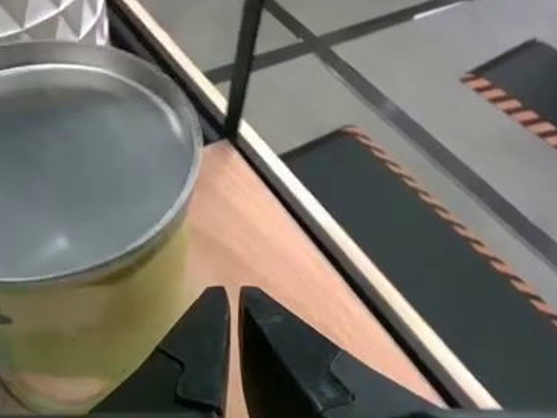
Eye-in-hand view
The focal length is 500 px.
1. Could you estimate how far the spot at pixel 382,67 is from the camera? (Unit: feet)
6.3 feet
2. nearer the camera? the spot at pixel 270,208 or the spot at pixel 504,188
the spot at pixel 270,208
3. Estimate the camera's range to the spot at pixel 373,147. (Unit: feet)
5.3 feet
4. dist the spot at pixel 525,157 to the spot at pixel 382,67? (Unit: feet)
1.9 feet
